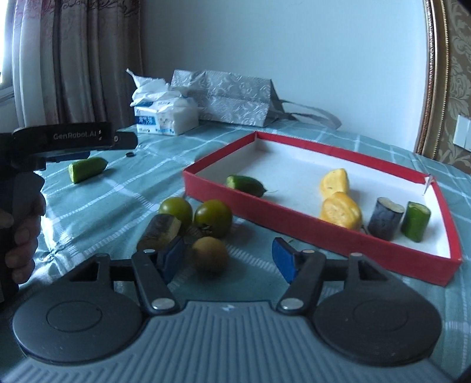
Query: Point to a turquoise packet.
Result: No turquoise packet in view
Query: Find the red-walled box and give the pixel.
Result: 255,211
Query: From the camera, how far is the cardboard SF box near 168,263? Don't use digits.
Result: No cardboard SF box in view
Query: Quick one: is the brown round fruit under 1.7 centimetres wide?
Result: No
